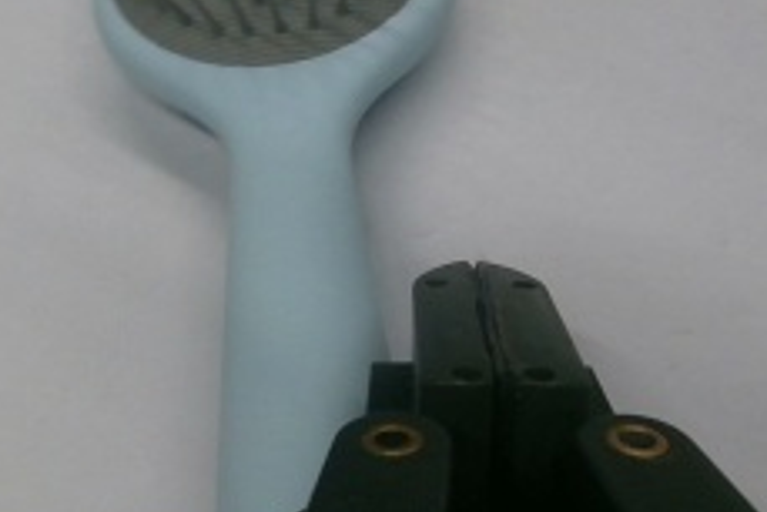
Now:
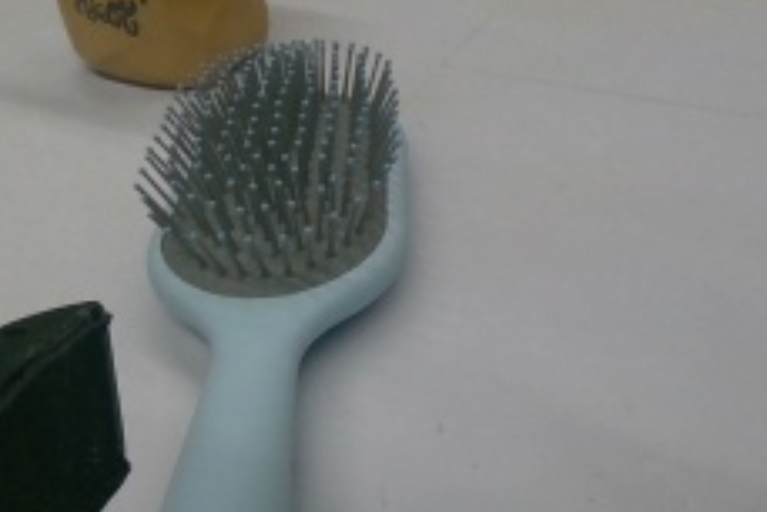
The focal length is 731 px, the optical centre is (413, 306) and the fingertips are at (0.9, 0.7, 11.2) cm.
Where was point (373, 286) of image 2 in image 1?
[425, 35]
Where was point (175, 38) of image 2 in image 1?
out of view
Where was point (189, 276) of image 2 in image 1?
[166, 38]
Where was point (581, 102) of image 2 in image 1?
out of view
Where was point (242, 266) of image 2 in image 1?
[246, 18]
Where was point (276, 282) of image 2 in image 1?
[295, 40]
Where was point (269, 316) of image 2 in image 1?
[293, 90]
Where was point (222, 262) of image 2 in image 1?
[215, 14]
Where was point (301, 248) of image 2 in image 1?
out of view
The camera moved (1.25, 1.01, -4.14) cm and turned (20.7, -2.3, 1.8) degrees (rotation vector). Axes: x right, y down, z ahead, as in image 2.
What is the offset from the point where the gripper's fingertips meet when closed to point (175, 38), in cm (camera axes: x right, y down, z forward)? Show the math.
Same point in image 1: out of view, so can't triangulate
Depth by eye ≈ 28.4 cm
Right of the camera = (x - centre x) × depth / focal length = (175 - 413) × 28.4 / 731 = -9.2 cm
Down from the camera = (y - centre y) × depth / focal length = (38 - 306) × 28.4 / 731 = -10.4 cm
From the fingertips = (right, down, depth) - fingertips = (-9.2, -10.4, 28.4) - (0.9, 0.7, 11.2) = (-10.1, -11.1, 17.2) cm
Would the fingertips close on that exact spot? no
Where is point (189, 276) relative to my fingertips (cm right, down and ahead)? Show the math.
Same point in image 1: (166, 38)
Lens distortion: small
Corrected for the turn = (166, 38) rotated by (-20.7, 2.3, -1.8) degrees = (208, 321)
Disparity in y = 321 - 276 = 45 px
Pixels from centre = 321 - 306 = 15 px
Depth = (focal length × move down - pixels from centre × move ahead) / disparity = (731 × 1.01 - 15 × (-4.14)) / 45 = (738.31 - (-62.1)) / 45 = 800.41 / 45 = 17.8 cm
Right of the camera = (x - centre x) × depth / focal length = (189 - 413) × 17.8 / 731 = -5.5 cm
Down from the camera = (y - centre y) × depth / focal length = (276 - 306) × 17.8 / 731 = -0.7 cm
From the fingertips = (right, down, depth) - fingertips = (-5.5, -0.7, 17.8) - (0.9, 0.7, 11.2) = (-6.4, -1.4, 6.6) cm
Would the fingertips close on that exact spot? no
